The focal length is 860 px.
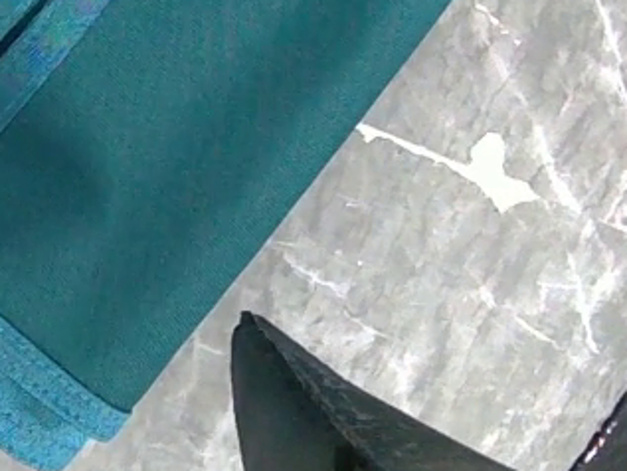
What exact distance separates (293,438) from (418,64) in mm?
133

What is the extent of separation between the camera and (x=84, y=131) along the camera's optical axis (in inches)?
6.32

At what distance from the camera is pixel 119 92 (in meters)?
0.162

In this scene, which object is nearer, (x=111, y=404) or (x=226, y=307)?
(x=111, y=404)

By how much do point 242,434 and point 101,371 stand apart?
0.159ft

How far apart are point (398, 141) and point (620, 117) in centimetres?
7.7

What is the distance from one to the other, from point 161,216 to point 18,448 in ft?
0.190

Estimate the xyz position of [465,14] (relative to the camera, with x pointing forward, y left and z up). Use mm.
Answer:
(218, -35, 53)

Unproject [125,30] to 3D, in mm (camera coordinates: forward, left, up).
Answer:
(159, 36, 39)

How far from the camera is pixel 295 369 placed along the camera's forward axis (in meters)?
0.114

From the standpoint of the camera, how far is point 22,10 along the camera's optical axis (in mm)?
147

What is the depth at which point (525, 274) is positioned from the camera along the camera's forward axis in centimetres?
27.9

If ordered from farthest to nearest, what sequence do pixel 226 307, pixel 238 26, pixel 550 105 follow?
1. pixel 550 105
2. pixel 226 307
3. pixel 238 26

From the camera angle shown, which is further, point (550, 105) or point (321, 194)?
point (550, 105)

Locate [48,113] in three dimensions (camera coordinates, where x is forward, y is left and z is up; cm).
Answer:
(15.6, 5.0, 2.3)

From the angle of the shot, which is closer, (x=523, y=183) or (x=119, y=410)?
(x=119, y=410)

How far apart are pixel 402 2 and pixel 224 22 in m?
0.039

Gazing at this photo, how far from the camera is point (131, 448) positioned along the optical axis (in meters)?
0.224

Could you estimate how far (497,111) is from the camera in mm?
240

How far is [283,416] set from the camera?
0.355ft

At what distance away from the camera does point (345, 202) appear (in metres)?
0.225

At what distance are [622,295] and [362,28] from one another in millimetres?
169

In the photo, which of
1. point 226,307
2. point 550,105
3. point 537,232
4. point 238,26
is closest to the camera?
point 238,26
